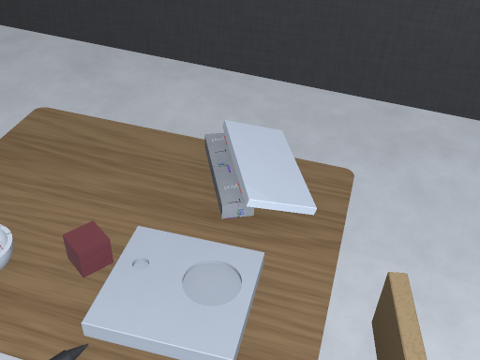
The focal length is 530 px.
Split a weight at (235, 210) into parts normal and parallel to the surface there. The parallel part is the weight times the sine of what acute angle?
90°

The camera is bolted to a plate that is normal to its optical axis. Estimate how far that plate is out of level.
51°

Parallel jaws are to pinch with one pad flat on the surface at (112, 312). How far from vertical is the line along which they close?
0°

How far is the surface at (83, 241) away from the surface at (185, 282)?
91 mm

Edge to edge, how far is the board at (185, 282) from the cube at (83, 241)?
10 mm

